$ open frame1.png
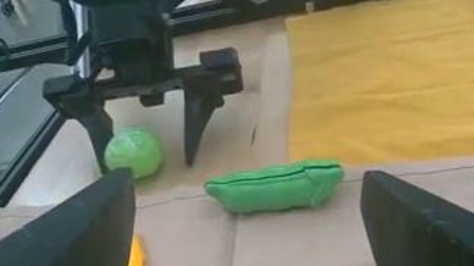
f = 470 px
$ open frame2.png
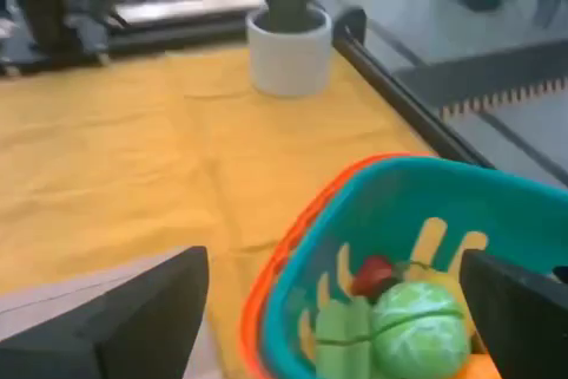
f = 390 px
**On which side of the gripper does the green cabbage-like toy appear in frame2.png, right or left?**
right

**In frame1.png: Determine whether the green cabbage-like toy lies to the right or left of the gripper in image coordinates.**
left

